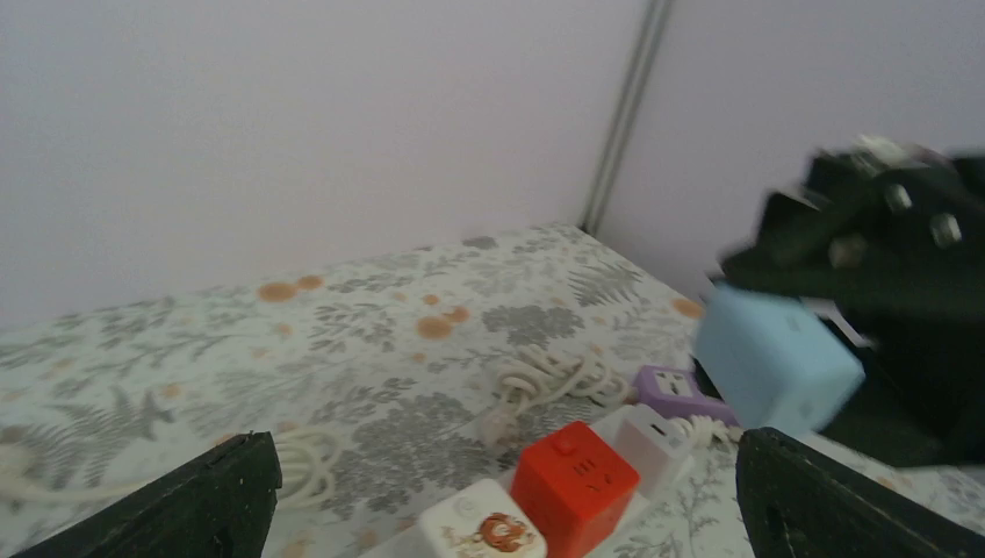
### To put the purple block at (671,394) at the image centre by turning the camera, should the camera turn right or left?
Right

### If paint floods the photo upward from the bottom, does the red cube adapter at (576,481) stay clear of it longer than the purple block at (671,394)?
No

